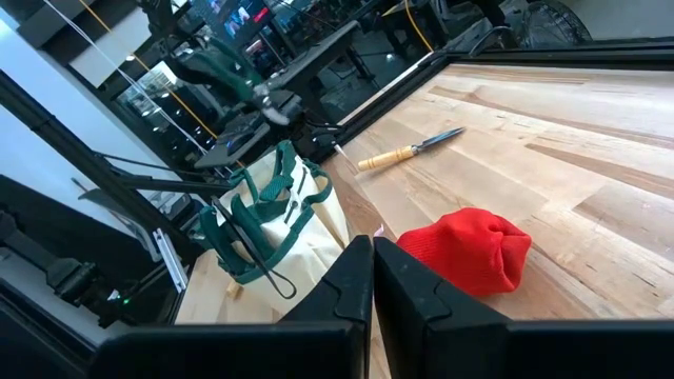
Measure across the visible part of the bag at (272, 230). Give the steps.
Physical span ≈ 15.7 cm
Edge pixels: (229, 274), (328, 176)
Span in the image = √((328 − 229)² + (274 − 176)²) = 139 px
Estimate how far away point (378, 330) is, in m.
0.32
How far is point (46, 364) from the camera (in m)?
2.17
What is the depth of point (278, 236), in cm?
32.0
